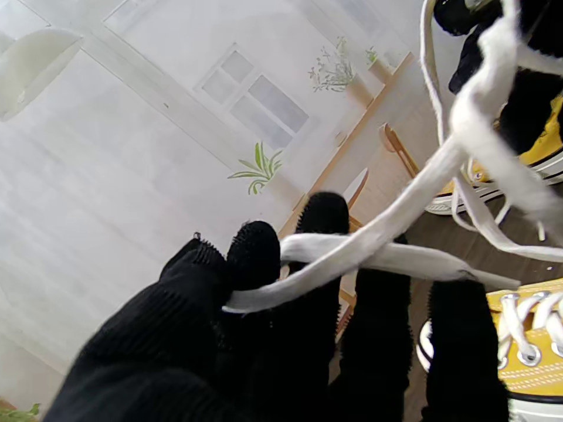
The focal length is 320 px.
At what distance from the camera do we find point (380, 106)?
523mm

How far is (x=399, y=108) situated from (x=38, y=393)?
65.6 centimetres

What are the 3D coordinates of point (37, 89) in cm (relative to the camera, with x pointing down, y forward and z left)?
(-15.6, 41.7, 31.4)

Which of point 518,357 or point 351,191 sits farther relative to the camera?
point 351,191

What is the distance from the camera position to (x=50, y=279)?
400mm

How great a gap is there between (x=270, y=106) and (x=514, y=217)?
330 millimetres

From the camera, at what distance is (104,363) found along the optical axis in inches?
2.07

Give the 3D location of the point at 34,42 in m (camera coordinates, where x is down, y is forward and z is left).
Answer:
(-0.218, 0.420, 0.319)

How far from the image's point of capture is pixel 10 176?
40.3 cm

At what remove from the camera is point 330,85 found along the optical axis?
0.497 meters

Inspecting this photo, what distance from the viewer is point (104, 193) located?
420 mm

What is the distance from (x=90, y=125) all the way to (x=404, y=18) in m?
0.524

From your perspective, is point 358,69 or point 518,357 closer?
point 518,357

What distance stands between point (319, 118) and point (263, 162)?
0.110 metres

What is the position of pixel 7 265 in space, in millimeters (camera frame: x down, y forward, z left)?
(68, 394, 343)

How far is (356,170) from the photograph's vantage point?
0.497 metres

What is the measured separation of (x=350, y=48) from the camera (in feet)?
1.688

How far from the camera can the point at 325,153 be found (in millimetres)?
484

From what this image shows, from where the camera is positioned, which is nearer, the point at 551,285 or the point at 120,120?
the point at 551,285

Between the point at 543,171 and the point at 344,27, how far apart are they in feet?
1.210

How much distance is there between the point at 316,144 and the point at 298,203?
0.304 ft
